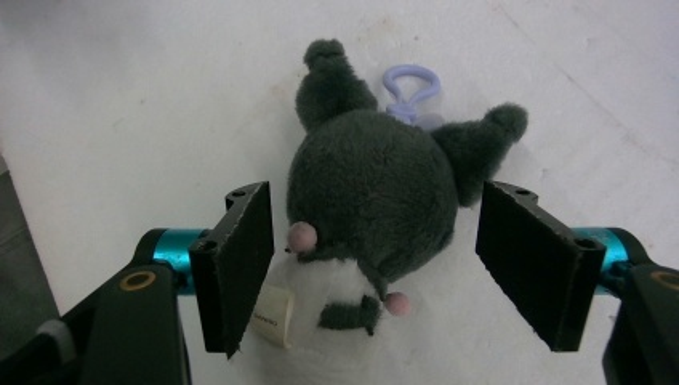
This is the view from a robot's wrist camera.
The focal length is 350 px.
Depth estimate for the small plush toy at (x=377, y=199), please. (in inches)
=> 3.4 in.
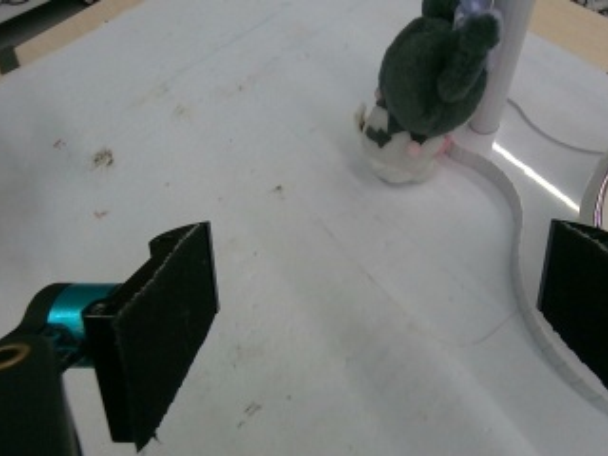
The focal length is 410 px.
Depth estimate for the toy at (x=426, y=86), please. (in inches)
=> 7.9 in.
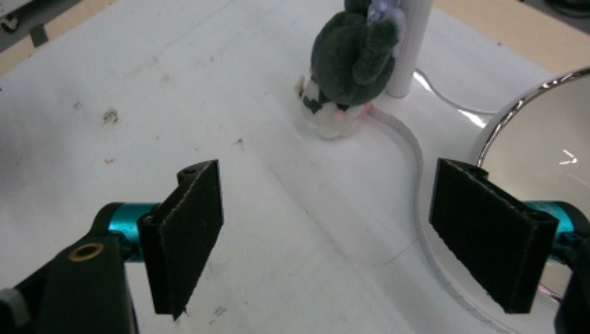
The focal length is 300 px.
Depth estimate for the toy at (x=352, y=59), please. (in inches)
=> 7.2 in.
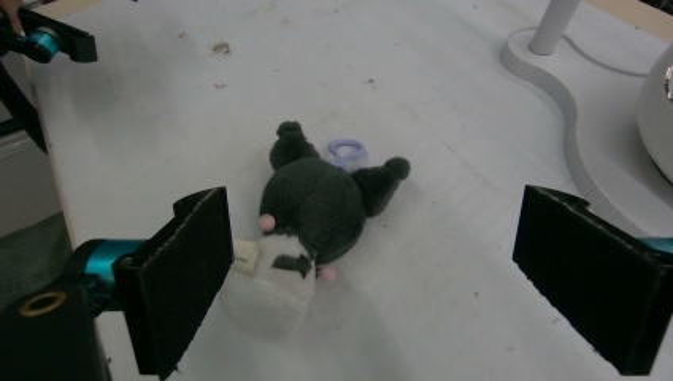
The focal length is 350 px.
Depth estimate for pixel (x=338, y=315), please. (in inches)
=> 7.9 in.
